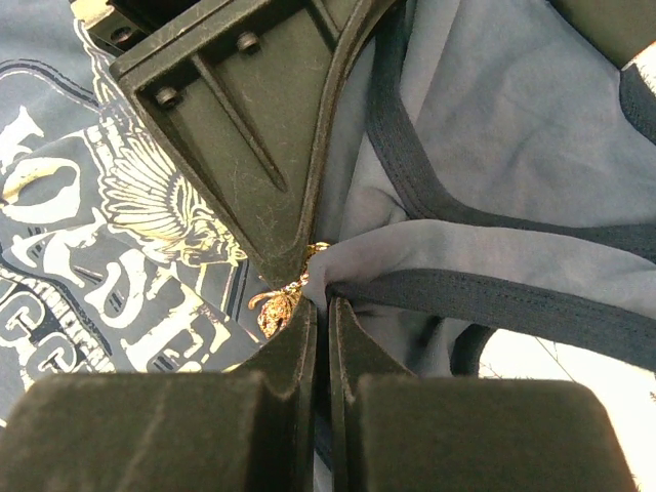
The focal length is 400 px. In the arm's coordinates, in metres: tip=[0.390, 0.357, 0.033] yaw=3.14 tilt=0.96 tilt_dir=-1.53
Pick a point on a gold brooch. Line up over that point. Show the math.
Gold brooch: pixel (275, 299)
Going straight down, the gripper lands at: (327, 301)
Offset right in the image ≈ -0.020 m
Offset up in the image ≈ 0.001 m
Image right, in the arm's axes = (cos(yaw), sin(yaw)) = (cos(3.14), sin(3.14)) = (-1.000, 0.002)
Image up, in the arm's axes = (-sin(yaw), cos(yaw)) = (-0.002, -1.000)
Move = offset right * image right + offset up * image up = -0.020 * (-1.000, 0.002) + 0.001 * (-0.002, -1.000) = (0.020, -0.001) m
Goal = tip + move = (0.390, 0.357) + (0.020, -0.001) = (0.410, 0.356) m
Length of the move = sqrt(0.020^2 + (-0.001)^2) = 0.02002 m
Lined up before the move (within 0.02 m)? 0.02002 >= 0.02, so no
